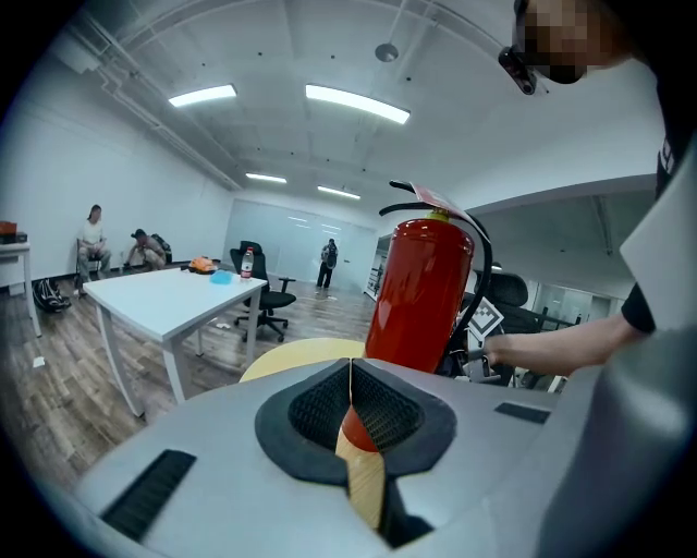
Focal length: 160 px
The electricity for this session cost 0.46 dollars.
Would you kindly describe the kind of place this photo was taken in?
It is an indoor room like an office or workspace, with white walls, ceiling strip lights and a wood-look floor.
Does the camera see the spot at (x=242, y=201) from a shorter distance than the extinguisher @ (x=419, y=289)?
No
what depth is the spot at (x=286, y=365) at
0.44 m
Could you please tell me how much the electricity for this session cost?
The electricity for this session cost 0.46 dollars.
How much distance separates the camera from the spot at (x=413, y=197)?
3.75 m
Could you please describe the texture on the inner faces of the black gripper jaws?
The inner faces of the black jaws have a fine, grid-like mesh texture.
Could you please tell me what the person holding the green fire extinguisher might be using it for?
The fire extinguisher is actually red rather than green, and the photo doesn't show what it is being used for.
